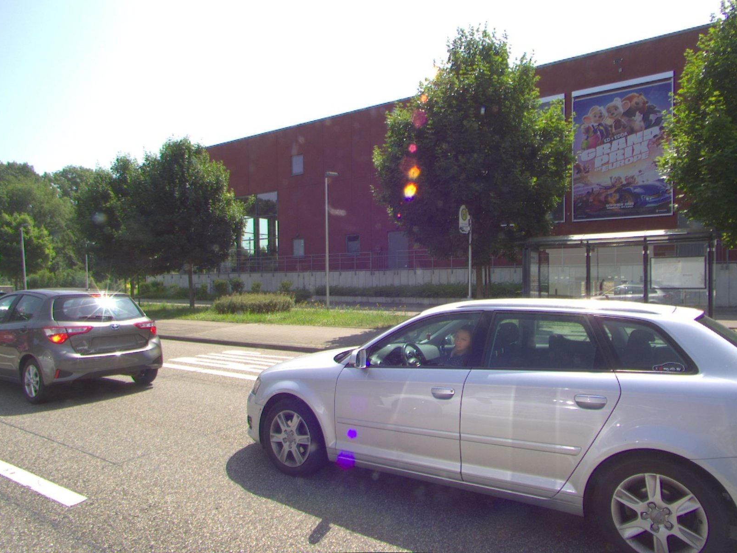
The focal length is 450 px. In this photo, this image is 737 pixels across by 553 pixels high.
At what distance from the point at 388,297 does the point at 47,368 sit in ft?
66.8

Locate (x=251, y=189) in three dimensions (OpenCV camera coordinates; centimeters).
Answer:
(-917, -653, 3583)

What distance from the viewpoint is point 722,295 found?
18.4m

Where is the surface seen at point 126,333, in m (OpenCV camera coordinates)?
(-3.58, 0.81, 6.77)

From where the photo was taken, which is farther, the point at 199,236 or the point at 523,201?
the point at 199,236

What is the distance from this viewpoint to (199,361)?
960cm

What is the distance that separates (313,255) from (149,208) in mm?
10746

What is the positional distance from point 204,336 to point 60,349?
7818 mm

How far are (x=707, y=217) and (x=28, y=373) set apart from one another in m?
14.1

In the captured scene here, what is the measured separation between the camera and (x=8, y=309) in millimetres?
6823

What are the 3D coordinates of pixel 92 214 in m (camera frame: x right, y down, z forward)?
(-14.44, -3.11, 24.11)

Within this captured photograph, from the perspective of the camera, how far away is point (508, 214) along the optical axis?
12.9 m

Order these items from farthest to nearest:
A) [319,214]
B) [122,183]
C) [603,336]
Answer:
[319,214] → [122,183] → [603,336]

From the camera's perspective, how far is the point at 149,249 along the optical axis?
2180 cm

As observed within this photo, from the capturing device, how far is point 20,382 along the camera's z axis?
6.35 metres

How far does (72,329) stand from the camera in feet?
20.2

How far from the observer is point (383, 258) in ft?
96.0

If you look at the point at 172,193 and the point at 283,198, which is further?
the point at 283,198

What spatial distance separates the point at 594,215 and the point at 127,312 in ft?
71.4

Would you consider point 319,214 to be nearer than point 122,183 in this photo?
No

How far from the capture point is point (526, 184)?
11.7 metres

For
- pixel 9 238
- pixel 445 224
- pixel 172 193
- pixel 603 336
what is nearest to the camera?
pixel 603 336

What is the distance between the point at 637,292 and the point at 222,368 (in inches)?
738
